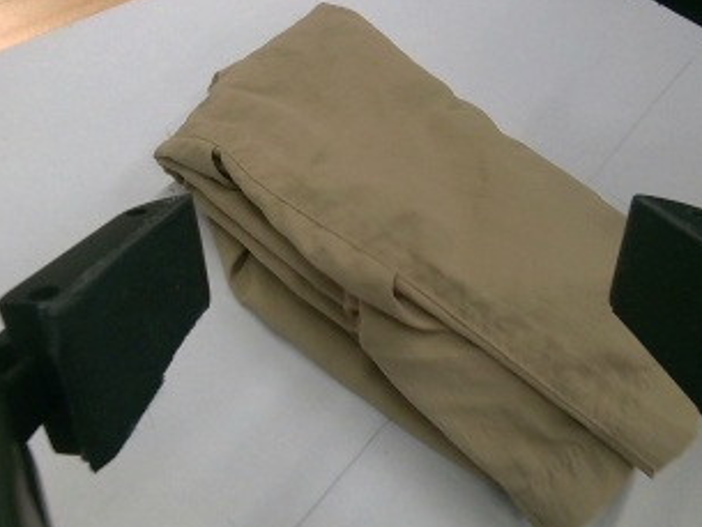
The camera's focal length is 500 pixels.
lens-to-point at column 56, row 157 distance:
26.1cm
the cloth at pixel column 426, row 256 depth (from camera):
18.2cm
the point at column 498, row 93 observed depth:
33.3cm
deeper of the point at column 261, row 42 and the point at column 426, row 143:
The point at column 261, row 42
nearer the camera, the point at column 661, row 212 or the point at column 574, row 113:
The point at column 661, row 212
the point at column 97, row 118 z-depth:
27.8cm
